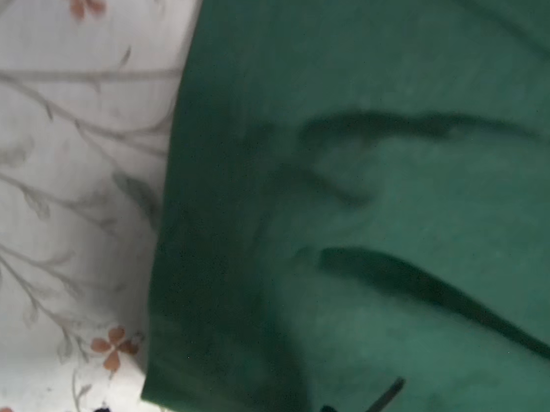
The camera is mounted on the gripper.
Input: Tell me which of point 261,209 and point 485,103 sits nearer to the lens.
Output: Point 261,209.
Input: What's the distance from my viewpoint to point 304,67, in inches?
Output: 4.6 in.
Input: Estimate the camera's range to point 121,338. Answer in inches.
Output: 4.1 in.
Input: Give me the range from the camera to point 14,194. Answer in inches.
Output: 3.5 in.
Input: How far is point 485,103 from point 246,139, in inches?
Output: 3.5 in.
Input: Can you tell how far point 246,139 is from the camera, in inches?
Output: 4.5 in.
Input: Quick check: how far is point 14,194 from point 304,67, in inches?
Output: 3.9 in.
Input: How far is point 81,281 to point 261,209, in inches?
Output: 2.5 in.
